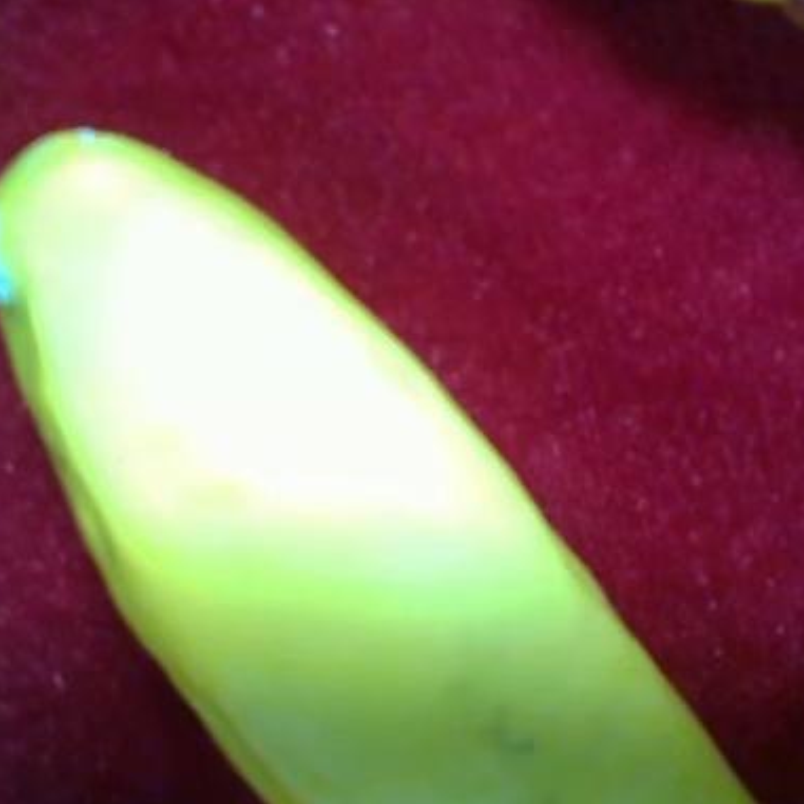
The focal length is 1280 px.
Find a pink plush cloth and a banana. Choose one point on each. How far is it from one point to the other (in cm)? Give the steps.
Pink plush cloth: pixel (743, 285), depth ≈ 13.3 cm
Banana: pixel (330, 560), depth ≈ 9.3 cm
Offset across the image ≈ 4.7 cm
Depth offset = 13.3 - 9.3 = 4.0 cm
Distance = √(offset across the image² + depth offset²) = √(4.7² + 4.0²) = 6.2 cm
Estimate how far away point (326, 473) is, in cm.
9.2
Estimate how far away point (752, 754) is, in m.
0.15
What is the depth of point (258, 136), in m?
0.12
